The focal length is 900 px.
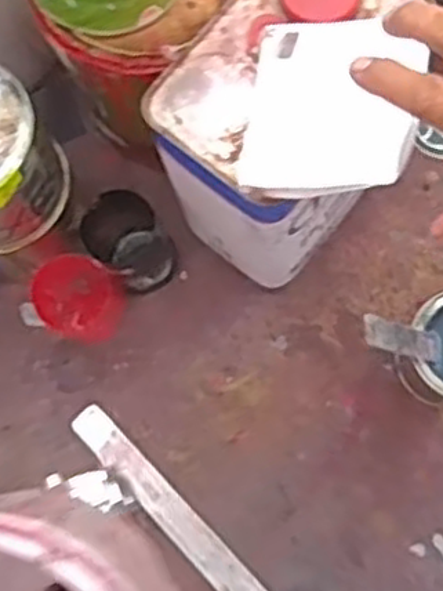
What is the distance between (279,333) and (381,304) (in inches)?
3.36

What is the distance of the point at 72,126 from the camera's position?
77.8 cm

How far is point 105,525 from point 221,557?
45.5 cm

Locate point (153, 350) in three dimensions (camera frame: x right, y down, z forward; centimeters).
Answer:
(-5.3, 4.2, 73.3)

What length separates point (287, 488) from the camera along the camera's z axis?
0.715 metres

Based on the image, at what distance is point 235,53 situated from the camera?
52.2cm

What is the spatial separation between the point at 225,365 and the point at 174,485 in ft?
0.320

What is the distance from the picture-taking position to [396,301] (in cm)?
73.0

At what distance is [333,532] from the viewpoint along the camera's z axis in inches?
27.80

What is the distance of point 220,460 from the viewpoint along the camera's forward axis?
72.2cm

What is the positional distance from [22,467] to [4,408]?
4.8 cm

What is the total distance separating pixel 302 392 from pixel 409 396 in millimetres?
83

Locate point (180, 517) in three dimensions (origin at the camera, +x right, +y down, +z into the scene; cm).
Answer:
(-3.1, 16.5, 71.5)

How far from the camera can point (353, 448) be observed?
28.13 inches

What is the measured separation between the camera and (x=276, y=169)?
1.579ft

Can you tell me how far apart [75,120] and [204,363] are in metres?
0.240

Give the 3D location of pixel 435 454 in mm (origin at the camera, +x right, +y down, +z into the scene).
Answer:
(164, 120, 711)

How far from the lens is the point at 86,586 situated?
0.709 ft
